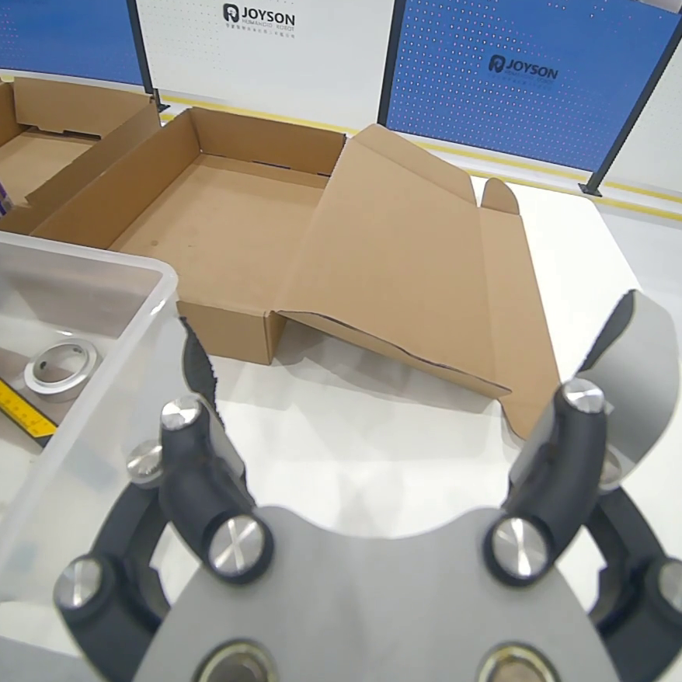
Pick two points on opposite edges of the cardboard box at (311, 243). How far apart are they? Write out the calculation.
True size ≈ 47.9 cm
Endpoints: (88, 185), (541, 304)
Apparent size = √((541 - 88)² + (304 - 185)²) = 468 px
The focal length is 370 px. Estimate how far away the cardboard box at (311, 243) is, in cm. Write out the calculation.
Depth = focal length × true size / apparent size = 370 × 47.9 / 468 = 37.9 cm
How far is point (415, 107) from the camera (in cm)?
228.8
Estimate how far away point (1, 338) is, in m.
0.287
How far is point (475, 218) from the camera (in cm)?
49.9
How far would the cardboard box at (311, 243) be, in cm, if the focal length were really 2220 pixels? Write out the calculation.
Depth = focal length × true size / apparent size = 2220 × 47.9 / 468 = 227.2 cm
